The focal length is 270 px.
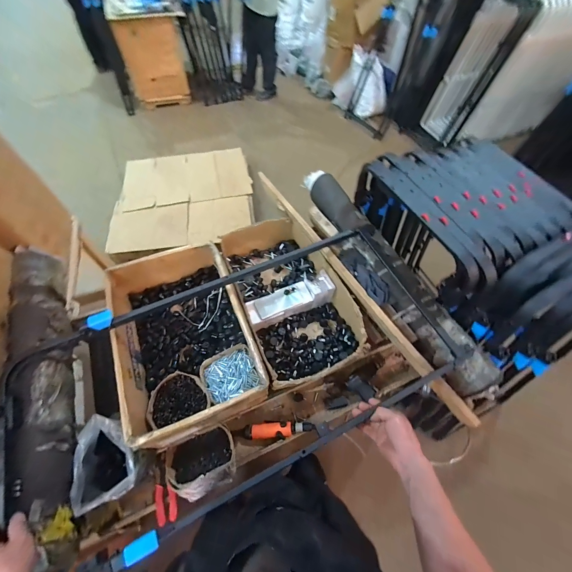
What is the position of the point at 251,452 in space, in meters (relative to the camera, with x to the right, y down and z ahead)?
(-0.104, 0.495, 0.799)

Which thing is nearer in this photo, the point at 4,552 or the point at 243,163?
the point at 4,552

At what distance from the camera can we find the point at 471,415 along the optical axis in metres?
0.65

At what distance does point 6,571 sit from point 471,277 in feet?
3.44

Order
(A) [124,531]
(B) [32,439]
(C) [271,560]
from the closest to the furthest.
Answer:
(C) [271,560] < (B) [32,439] < (A) [124,531]

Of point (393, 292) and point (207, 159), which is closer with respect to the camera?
point (393, 292)

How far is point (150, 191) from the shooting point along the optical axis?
79.12 inches

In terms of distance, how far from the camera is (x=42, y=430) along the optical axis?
59.4cm

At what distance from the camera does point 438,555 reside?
0.39 metres

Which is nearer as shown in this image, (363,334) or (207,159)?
(363,334)

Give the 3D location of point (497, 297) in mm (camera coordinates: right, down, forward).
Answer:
(566, 29, 718)

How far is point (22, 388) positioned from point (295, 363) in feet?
2.23

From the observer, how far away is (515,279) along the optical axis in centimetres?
66.7

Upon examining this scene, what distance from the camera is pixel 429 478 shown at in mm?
467

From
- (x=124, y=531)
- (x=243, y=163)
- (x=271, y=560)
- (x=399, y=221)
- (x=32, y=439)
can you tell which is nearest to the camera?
(x=271, y=560)

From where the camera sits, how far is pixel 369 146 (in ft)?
6.94

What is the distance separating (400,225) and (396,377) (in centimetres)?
74.2

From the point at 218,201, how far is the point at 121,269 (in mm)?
1305

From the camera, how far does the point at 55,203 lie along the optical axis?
40.36 inches

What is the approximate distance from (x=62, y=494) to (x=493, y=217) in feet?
4.15

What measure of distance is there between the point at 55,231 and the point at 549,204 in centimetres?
165.3

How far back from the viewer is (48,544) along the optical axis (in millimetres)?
513

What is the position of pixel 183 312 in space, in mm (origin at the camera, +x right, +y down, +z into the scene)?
(-355, 92, 924)
